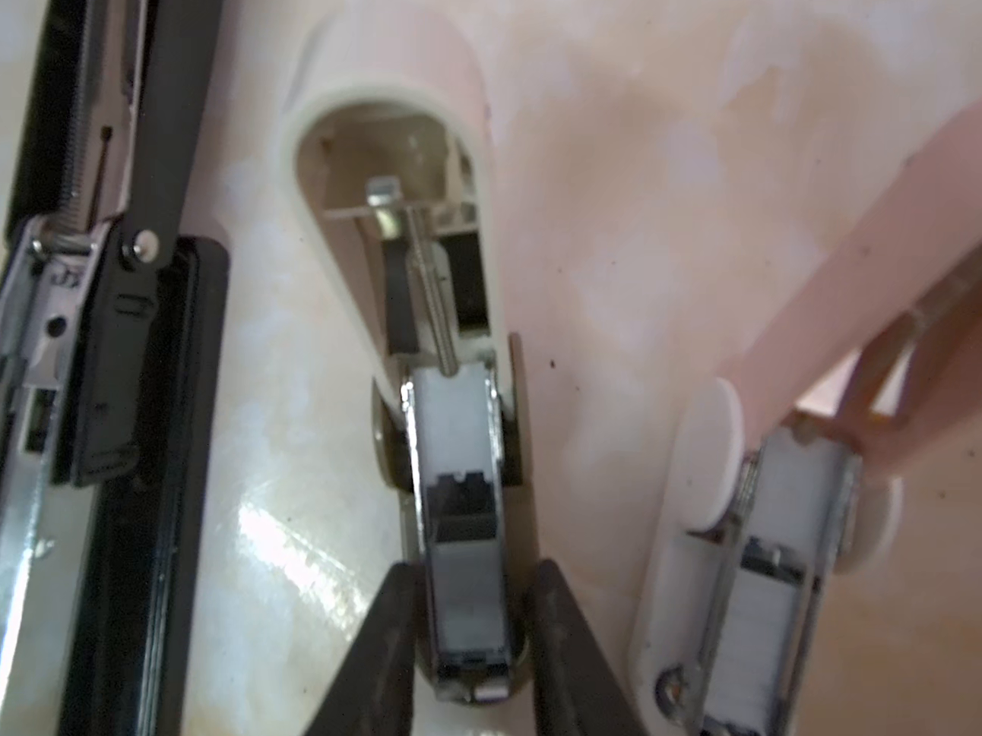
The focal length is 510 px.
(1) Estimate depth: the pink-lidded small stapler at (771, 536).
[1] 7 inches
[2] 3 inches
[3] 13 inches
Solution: 2
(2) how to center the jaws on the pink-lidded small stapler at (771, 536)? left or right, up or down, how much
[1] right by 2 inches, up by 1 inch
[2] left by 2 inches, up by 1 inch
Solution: 1
